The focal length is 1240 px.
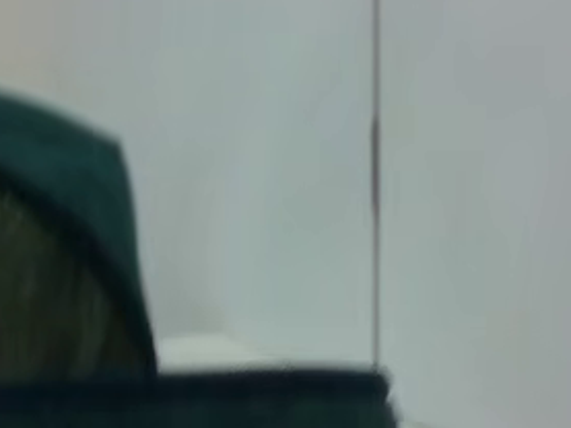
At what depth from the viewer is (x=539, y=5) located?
1.406 ft

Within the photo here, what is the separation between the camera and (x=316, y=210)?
1.839 feet

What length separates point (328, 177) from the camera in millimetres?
548

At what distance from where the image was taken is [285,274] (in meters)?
0.59

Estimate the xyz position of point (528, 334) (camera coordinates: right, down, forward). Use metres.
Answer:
(0.090, 0.045, 0.466)

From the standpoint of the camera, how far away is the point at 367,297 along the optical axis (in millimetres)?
548

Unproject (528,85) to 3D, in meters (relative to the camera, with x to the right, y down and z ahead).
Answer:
(0.084, -0.045, 0.441)

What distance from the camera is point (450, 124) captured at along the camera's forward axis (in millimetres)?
476

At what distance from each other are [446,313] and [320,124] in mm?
103

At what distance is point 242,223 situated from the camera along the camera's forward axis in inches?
24.38

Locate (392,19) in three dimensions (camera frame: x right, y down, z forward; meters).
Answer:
(0.041, -0.075, 0.489)

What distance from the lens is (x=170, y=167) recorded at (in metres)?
0.68

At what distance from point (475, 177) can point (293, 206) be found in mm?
125

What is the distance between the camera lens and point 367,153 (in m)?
0.53

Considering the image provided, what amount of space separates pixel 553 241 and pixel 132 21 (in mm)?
313
